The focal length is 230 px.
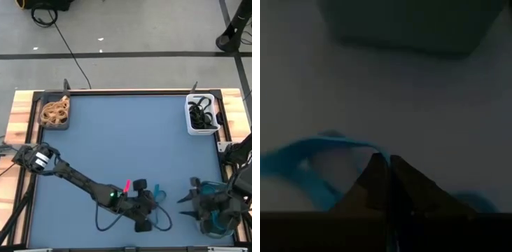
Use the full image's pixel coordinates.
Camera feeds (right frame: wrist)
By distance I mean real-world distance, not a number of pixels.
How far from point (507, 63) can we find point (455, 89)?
0.072 meters

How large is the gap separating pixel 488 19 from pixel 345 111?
0.153 meters

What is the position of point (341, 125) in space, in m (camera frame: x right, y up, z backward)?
(-0.041, 0.001, -0.208)

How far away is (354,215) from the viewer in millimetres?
35

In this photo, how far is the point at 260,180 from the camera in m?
0.177

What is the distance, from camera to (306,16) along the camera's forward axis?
11.86 inches

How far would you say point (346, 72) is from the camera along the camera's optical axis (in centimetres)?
24.4

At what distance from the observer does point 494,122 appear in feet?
0.699

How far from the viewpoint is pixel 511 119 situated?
215 millimetres

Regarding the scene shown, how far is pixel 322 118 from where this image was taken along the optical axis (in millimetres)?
211

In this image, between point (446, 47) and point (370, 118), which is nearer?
point (370, 118)

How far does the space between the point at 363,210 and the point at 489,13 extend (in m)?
0.211

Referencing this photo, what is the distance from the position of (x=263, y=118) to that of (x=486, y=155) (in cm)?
20.4

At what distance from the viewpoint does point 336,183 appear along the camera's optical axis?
0.583 feet

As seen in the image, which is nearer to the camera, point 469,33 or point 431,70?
point 469,33

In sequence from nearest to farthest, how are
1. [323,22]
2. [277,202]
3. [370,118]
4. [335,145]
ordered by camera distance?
[277,202] → [335,145] → [370,118] → [323,22]

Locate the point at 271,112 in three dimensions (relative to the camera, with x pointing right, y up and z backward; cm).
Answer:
(-11.2, 1.3, -21.4)
